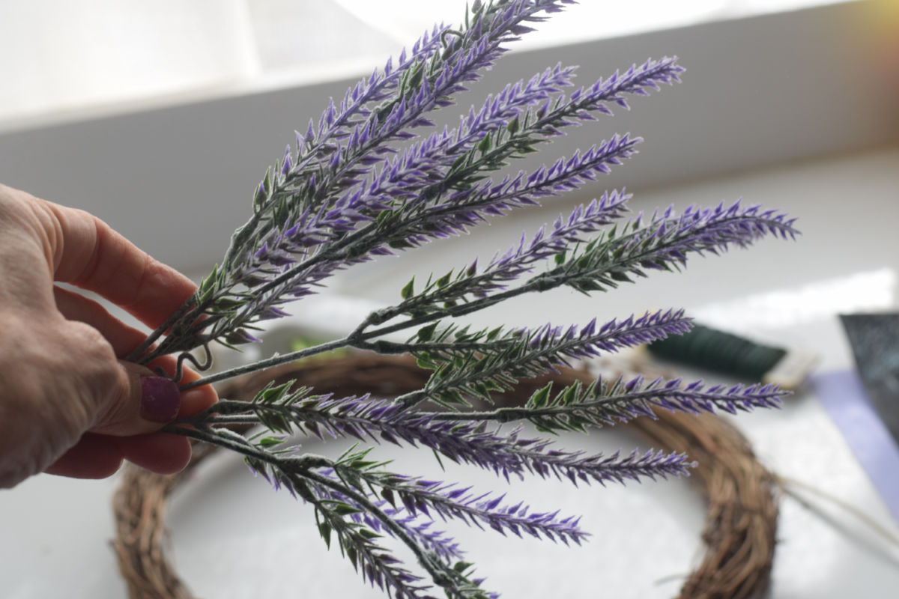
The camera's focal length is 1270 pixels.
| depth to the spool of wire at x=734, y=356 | 782 millimetres. |
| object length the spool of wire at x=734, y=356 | 100 millimetres. |
